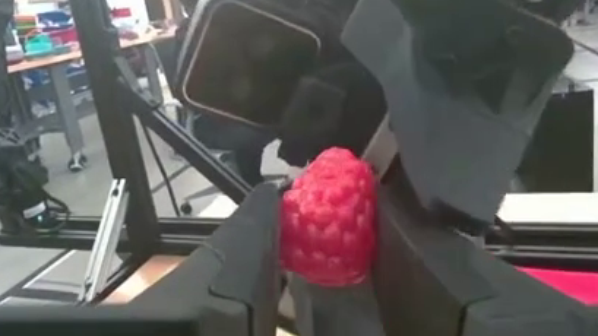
Could you check which is nearer to the camera, point x=97, y=85 or the red raspberry at pixel x=326, y=215? Tell me briefly.
=> It looks like the red raspberry at pixel x=326, y=215 is nearer.
Could you estimate how far point x=513, y=28 is from the camera? Tell me briefly.
=> Around 12.4 centimetres.
distance camera point x=237, y=97
Tell me briefly.
=> 16.9 centimetres, roughly.
Compared with point x=294, y=136, is point x=51, y=209 farther from the camera? Yes or no?
=> yes
Estimate how far from the lens point x=318, y=65 is. Tell me briefly.
=> I'd say 17.0 centimetres.
How far back from the lens is point x=222, y=72? Tell me briefly.
=> Close to 16.5 centimetres.
how far is it the red raspberry at pixel x=326, y=215 to point x=294, y=136
Tell me briefly.
=> I'd say 7.6 centimetres.
